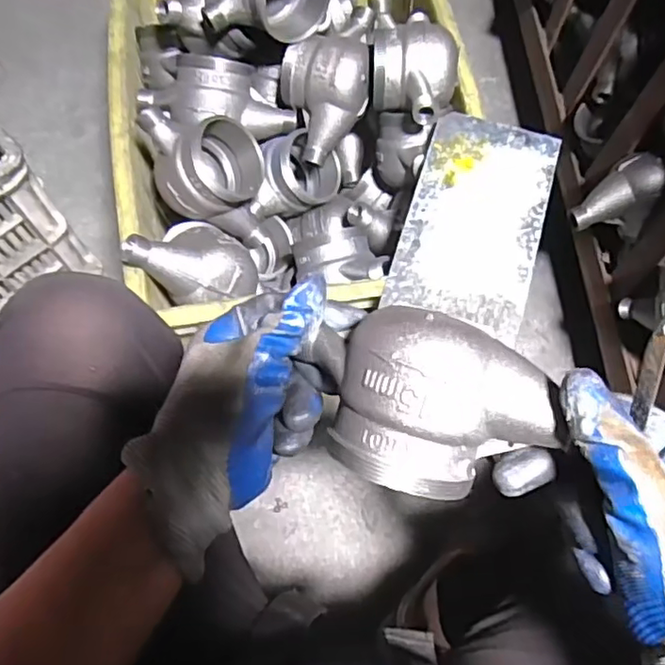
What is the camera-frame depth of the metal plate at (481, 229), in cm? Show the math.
Edges: (507, 125), (450, 316)
True size parallel to the image plane ~ 18.4 cm
Apparent size = sqrt((507 - 450)**2 + (316 - 125)**2) = 199 px
Focal length ~ 610 px
Depth = focal length * true size / apparent size = 610 * 18.4 / 199 = 56.4 cm
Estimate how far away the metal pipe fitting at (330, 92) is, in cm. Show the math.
Edges: (320, 35), (320, 166)
True size parallel to the image plane ~ 13.6 cm
Apparent size = 166 - 35 = 131 px
Depth = focal length * true size / apparent size = 610 * 13.6 / 131 = 63.3 cm
